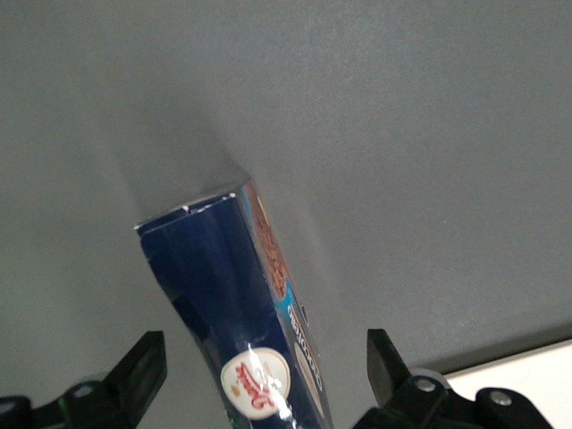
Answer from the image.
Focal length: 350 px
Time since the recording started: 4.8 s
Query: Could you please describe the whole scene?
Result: A dark blue packaged box with a pale round logo bearing red lettering rests on a plain grey surface. Two black gripper fingers reach in from the bottom of the view, one on each side of the box. A bright, whitish area is visible in the lower right corner.
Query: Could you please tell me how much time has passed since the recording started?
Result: 4.8 seconds
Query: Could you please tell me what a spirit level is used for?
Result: A spirit level is used to check whether a surface is perfectly horizontal or vertical.
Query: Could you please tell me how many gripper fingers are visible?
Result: There are two gripper fingers visible.
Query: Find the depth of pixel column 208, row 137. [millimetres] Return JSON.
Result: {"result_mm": 240}
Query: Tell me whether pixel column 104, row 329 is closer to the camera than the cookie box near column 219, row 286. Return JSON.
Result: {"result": false}
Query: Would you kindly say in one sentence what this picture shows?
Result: The picture shows a dark blue packaged box on a grey surface, with black gripper fingers at the bottom of the view.
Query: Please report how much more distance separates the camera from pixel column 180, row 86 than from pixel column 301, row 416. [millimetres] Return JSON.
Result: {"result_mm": 93}
